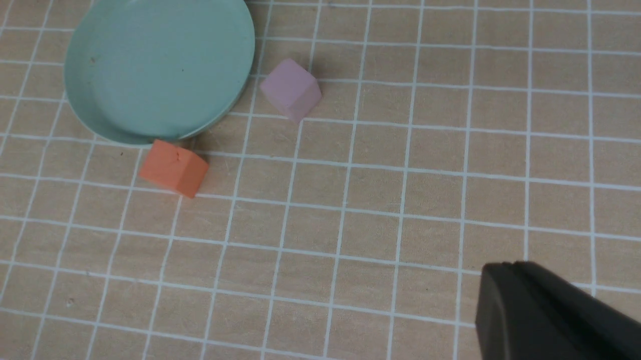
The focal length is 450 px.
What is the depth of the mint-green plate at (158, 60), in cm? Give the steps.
Real size ≈ 18.2 cm
Opposite edges: (64, 73), (249, 73)
Size in the image = 249 - 64 = 185 px
Distance = focal length · real size / size in the image = 450 · 18.2 / 185 = 44.3 cm
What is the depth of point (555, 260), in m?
0.34
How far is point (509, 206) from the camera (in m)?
0.36
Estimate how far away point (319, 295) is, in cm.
36.3
